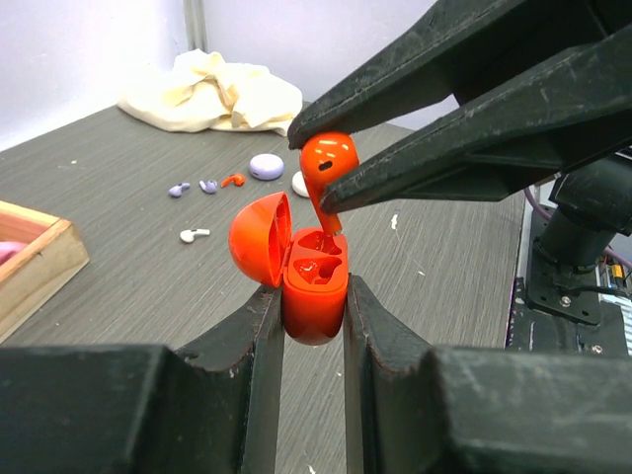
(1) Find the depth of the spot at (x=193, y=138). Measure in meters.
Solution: 0.620 m, roughly.
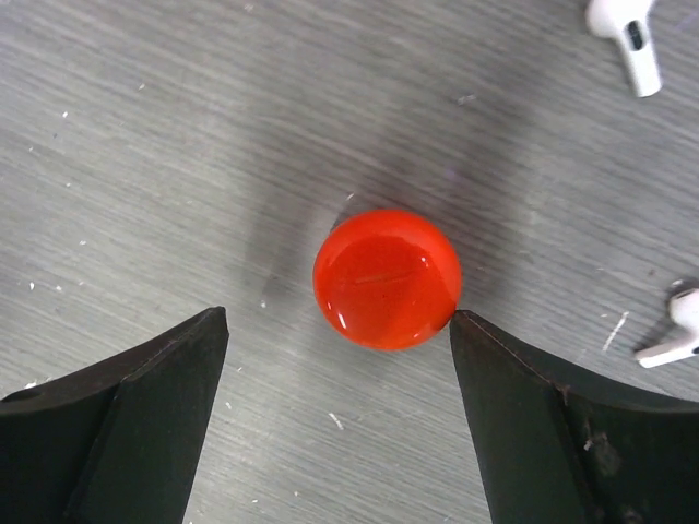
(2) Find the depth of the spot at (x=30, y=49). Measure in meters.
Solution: 0.146 m, roughly.
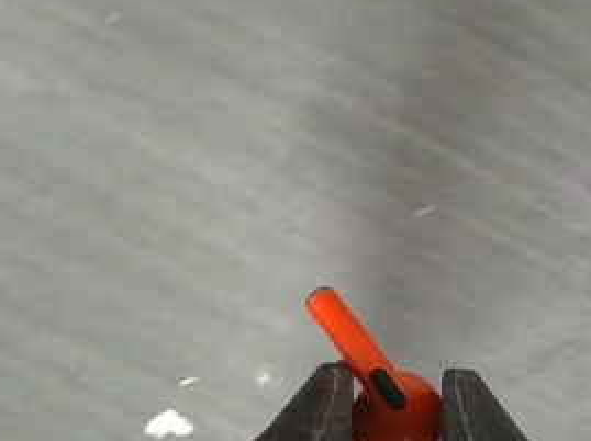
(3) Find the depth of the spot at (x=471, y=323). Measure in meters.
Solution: 0.198 m, roughly.
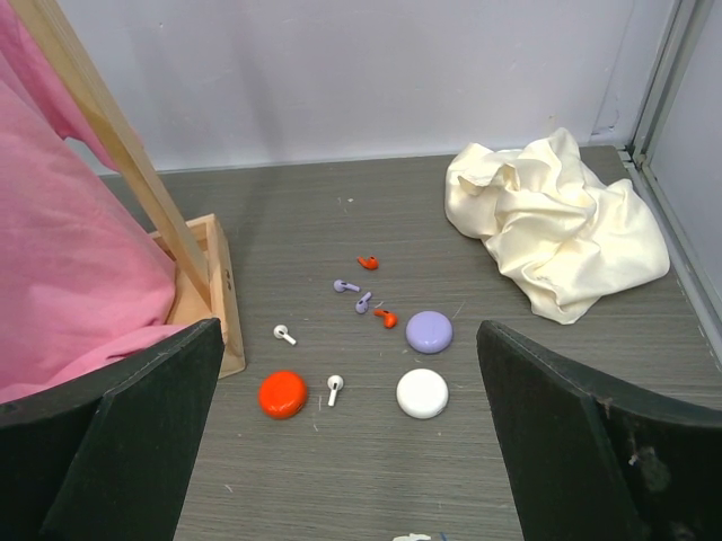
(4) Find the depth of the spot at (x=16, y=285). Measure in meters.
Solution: 0.420 m, roughly.
